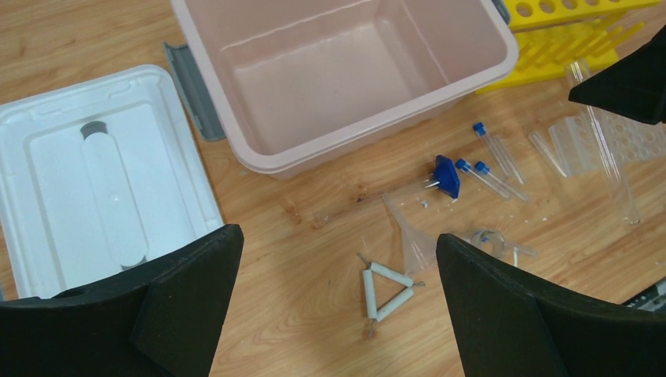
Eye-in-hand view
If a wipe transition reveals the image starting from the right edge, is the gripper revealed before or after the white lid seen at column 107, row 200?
Before
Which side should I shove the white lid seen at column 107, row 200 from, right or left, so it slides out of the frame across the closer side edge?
Right
